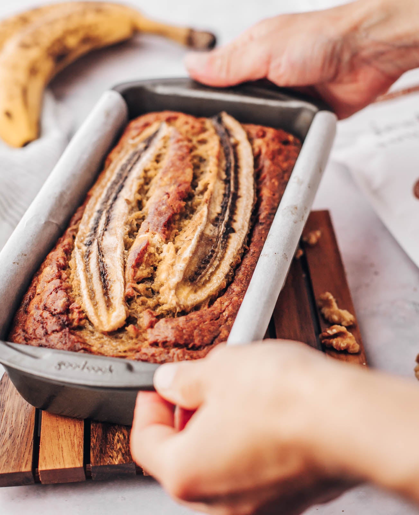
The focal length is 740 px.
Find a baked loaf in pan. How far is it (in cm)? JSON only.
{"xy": [161, 241], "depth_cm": 45.9}
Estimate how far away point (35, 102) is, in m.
0.658
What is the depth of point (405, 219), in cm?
57.8
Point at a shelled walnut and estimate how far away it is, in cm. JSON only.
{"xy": [340, 339], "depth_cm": 48.0}
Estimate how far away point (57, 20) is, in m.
0.682
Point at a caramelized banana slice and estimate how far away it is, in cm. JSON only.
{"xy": [112, 231], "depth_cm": 46.4}
